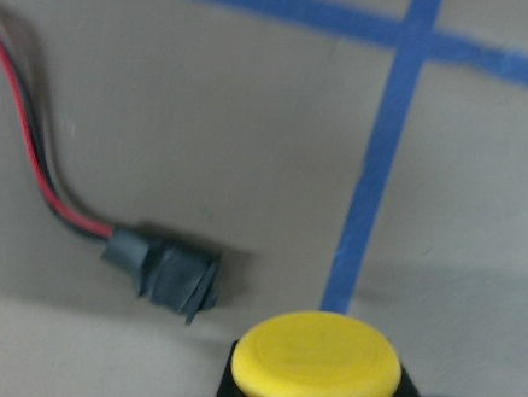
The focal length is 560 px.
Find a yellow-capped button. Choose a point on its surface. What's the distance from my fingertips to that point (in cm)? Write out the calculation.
Where the fingertips would meet: at (308, 372), depth ≈ 16.0 cm
Yellow-capped button: at (318, 368), depth ≈ 11.7 cm
Forward = object depth - fingertip depth = 11.7 - 16.0 = -4.3 cm
Right of the fingertips ≈ -0.1 cm
Down from the fingertips ≈ -1.6 cm
Distance = √(forward² + right² + down²) = √((-4.3)² + (-0.1)² + (-1.6)²) = 4.6 cm
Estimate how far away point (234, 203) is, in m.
0.186
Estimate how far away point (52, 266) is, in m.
0.185
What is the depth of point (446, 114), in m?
0.186
